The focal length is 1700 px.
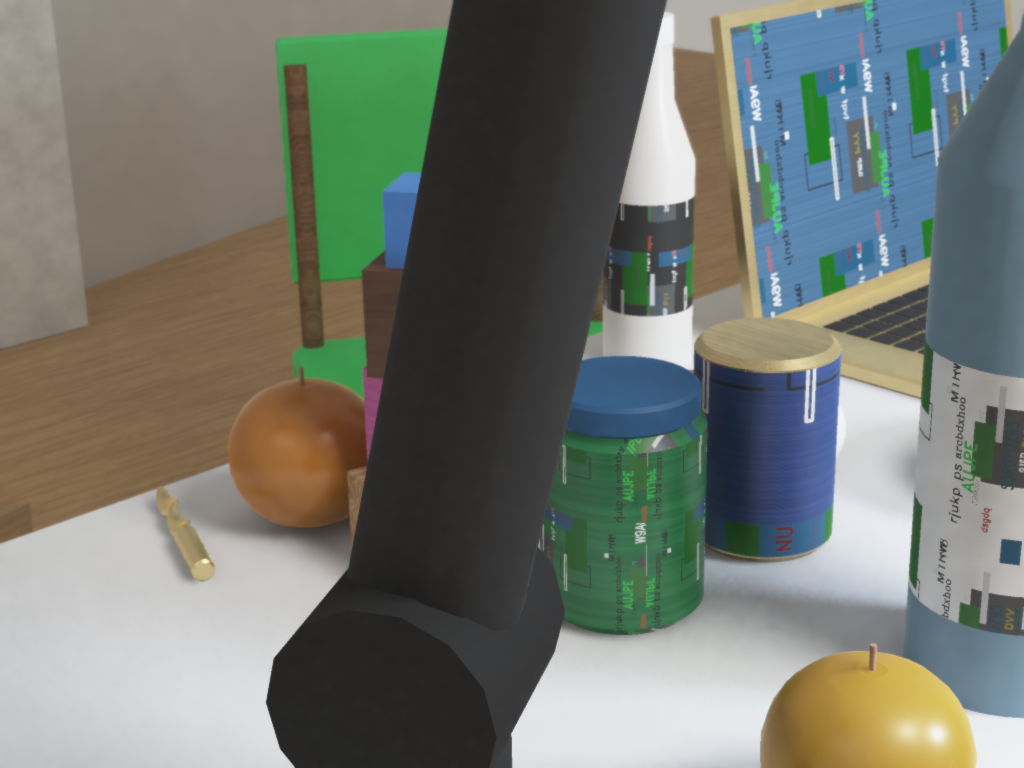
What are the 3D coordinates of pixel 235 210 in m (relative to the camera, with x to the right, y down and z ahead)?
(-0.710, -0.446, 4.371)

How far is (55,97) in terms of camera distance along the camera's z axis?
3.518 m

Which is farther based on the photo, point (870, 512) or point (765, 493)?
point (870, 512)

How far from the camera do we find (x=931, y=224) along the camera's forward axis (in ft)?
4.241

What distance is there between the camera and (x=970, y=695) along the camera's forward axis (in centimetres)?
73.3

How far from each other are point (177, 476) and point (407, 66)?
1.114 meters

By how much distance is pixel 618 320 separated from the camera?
1.126m

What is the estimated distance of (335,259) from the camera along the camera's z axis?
7.045 ft

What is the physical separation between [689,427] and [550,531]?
83 millimetres

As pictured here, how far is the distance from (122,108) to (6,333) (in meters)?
0.686

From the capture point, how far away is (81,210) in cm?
391.8

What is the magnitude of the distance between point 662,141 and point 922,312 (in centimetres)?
24.7

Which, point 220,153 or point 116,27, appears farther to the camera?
point 220,153

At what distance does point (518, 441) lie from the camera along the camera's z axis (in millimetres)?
501

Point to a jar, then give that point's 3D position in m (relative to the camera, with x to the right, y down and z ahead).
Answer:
[630, 497], at (0.054, 0.051, 0.771)

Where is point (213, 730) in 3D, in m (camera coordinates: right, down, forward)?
(-0.129, 0.149, 0.733)

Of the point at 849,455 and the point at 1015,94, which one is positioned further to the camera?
the point at 849,455

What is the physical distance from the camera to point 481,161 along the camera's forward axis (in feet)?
1.528
